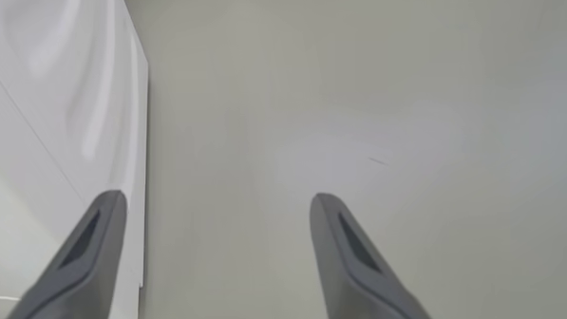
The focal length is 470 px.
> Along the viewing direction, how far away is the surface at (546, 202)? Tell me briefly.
The surface at (546, 202) is at a depth of 48.6 cm.
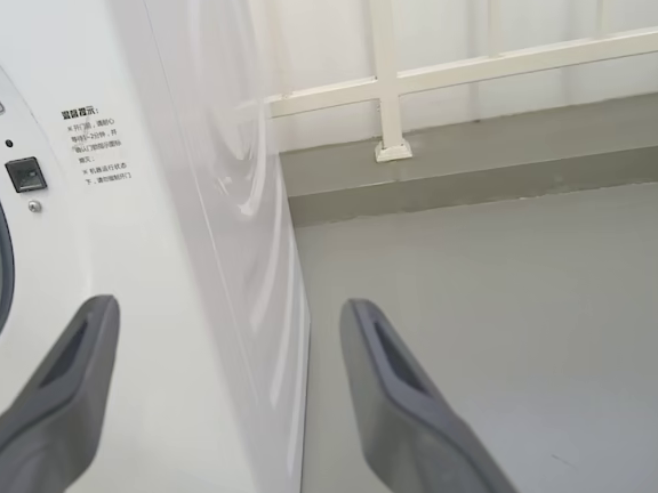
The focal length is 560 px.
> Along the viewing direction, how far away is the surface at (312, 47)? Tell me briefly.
The surface at (312, 47) is at a depth of 108.2 cm.
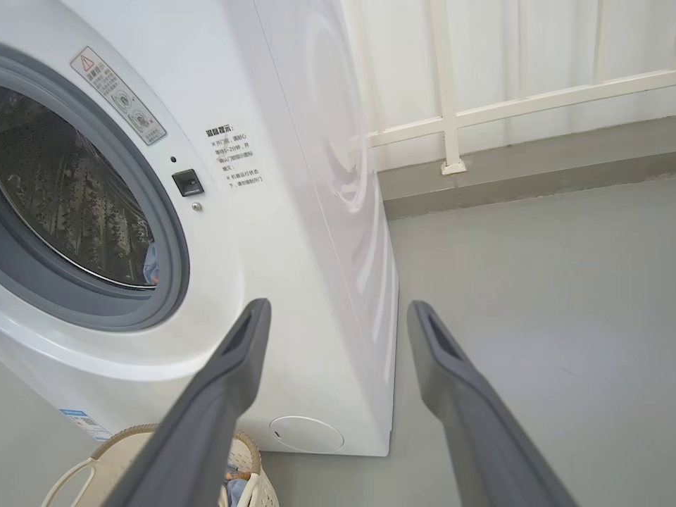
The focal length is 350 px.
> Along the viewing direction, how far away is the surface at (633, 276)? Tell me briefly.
The surface at (633, 276) is at a depth of 64.9 cm.
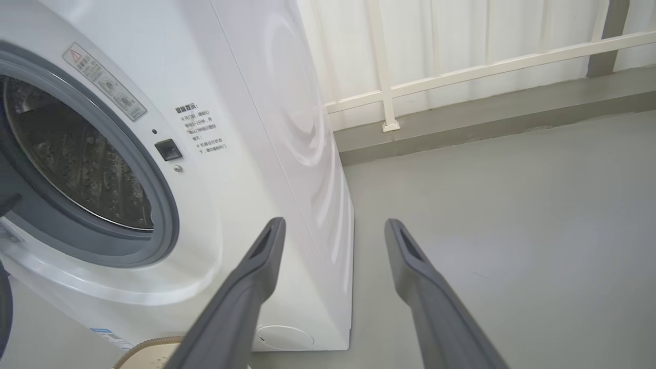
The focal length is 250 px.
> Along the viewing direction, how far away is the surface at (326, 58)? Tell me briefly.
The surface at (326, 58) is at a depth of 94.0 cm.
